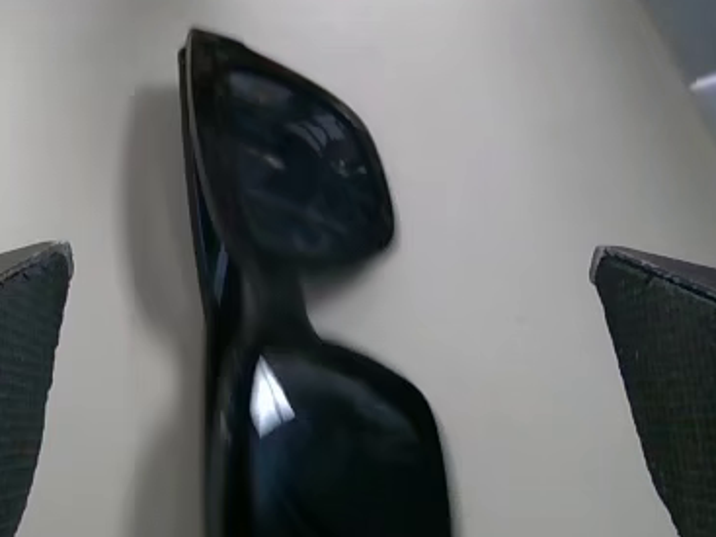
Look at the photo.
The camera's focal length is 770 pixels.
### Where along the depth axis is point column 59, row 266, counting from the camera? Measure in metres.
0.097 metres

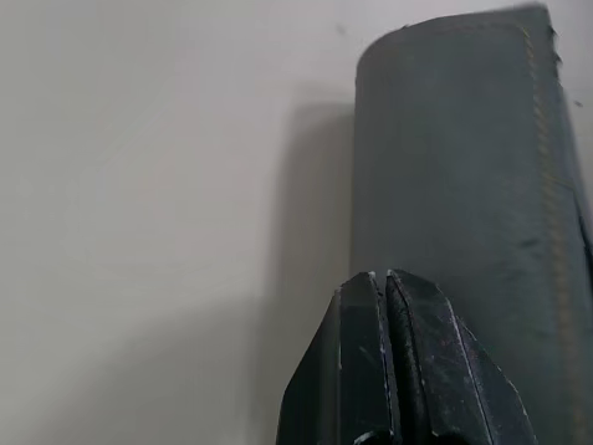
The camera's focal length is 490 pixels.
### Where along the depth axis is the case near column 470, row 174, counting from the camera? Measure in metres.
0.103 metres

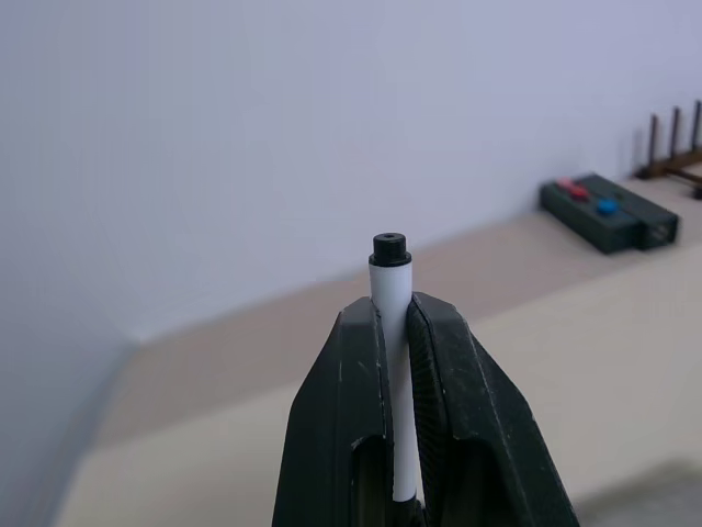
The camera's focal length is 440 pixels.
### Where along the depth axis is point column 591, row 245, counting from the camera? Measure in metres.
0.531 metres

